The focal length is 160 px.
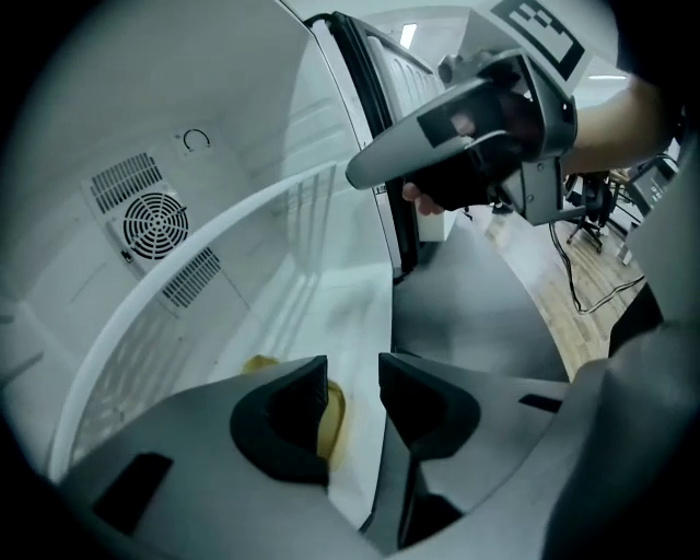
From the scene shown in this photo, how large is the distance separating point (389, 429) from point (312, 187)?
14.17 inches

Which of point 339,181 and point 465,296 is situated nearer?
point 339,181

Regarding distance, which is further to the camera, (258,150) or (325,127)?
(258,150)

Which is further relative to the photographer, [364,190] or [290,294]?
[290,294]

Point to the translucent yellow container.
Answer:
[334,421]

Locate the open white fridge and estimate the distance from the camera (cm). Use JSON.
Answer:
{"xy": [220, 165], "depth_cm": 19.8}

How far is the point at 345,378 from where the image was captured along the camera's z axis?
0.644ft

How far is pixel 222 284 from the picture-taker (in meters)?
0.208

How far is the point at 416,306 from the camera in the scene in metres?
0.311

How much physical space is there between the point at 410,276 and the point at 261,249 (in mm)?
322

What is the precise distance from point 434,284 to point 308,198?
302mm

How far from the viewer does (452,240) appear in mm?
420

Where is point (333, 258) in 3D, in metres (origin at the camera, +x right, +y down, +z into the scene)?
(-0.038, -0.039, 0.340)

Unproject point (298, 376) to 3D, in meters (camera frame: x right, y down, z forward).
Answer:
(-0.024, 0.045, 0.067)

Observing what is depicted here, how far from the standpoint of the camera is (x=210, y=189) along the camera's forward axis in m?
0.187

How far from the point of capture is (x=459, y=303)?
11.03 inches

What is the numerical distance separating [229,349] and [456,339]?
1.165 feet

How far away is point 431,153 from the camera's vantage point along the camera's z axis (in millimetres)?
74

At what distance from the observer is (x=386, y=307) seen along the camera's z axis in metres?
0.265
